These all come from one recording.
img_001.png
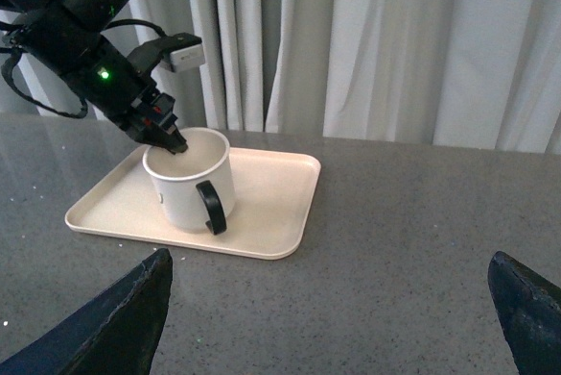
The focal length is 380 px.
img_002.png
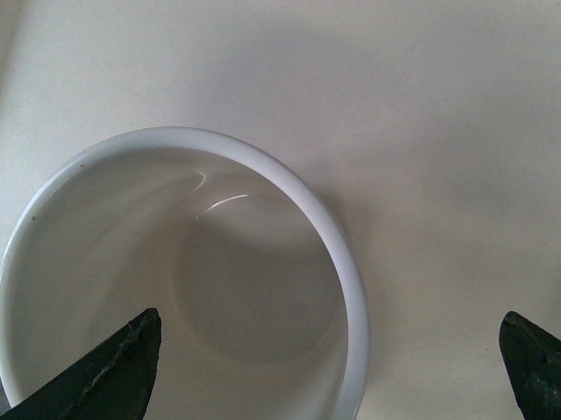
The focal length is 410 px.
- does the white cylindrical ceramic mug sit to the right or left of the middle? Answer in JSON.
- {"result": "left"}
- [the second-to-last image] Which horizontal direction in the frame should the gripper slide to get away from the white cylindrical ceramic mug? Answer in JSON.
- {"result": "right"}
